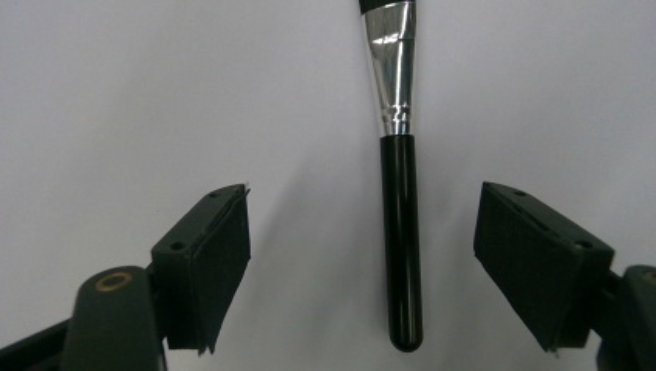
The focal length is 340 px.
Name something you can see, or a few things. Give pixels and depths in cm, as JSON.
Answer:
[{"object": "brush", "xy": [403, 255], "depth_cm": 11.4}]

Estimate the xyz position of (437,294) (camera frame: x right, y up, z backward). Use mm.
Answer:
(39, -39, -121)

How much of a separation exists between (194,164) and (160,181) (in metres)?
0.016

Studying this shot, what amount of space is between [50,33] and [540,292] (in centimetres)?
19.9

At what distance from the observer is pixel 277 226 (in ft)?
0.424

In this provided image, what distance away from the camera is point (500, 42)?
117 millimetres

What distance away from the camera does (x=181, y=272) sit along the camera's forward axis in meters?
0.063

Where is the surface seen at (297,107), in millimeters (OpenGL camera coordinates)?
(-12, 30, -127)

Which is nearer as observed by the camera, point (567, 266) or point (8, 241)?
point (567, 266)

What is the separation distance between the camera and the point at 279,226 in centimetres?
12.9

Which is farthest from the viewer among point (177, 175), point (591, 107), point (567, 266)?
point (177, 175)

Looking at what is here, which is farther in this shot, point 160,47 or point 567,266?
point 160,47

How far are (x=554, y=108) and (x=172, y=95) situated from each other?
14.2 cm

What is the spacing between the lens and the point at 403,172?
0.114 metres

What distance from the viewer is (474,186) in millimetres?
119

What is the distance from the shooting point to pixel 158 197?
136 millimetres

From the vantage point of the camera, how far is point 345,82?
12.5cm
